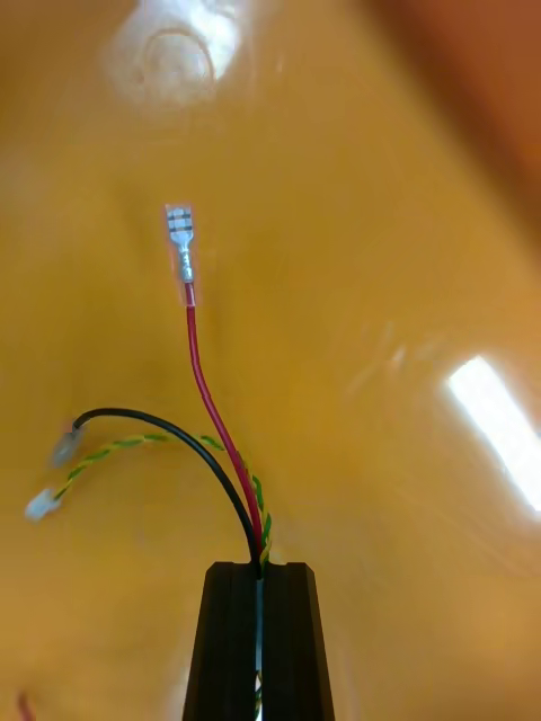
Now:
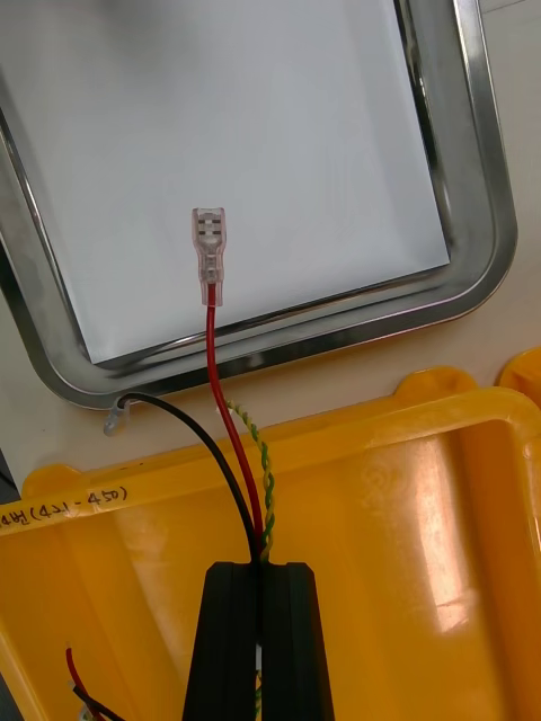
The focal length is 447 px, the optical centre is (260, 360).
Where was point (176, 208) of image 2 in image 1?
out of view
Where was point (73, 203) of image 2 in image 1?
out of view
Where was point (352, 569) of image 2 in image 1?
[243, 321]
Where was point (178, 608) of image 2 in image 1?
out of view
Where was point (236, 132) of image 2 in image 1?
out of view
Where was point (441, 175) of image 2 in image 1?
out of view
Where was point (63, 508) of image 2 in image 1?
out of view
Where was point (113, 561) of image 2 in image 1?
out of view
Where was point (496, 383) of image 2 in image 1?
out of view
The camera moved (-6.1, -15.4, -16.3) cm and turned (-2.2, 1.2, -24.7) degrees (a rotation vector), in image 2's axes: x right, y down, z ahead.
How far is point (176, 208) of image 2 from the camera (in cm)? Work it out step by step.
Match in image 1: out of view, so can't triangulate
Depth ≈ 24.3 cm
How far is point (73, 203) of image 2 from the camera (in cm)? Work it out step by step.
Match in image 1: out of view, so can't triangulate
Depth ≈ 24.6 cm
